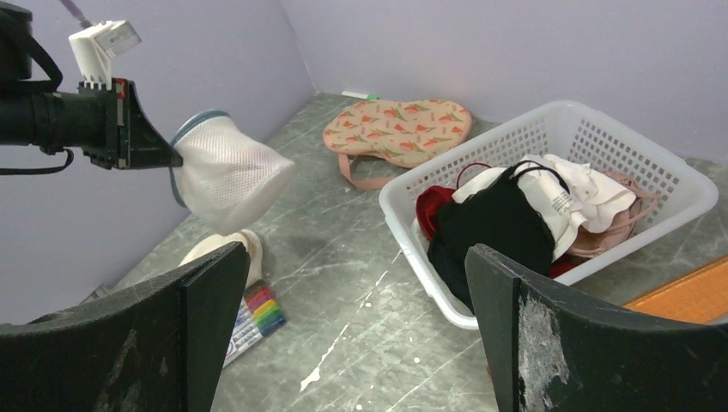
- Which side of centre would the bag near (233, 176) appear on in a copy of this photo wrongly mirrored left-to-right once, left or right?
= right
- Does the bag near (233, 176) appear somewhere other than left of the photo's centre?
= no
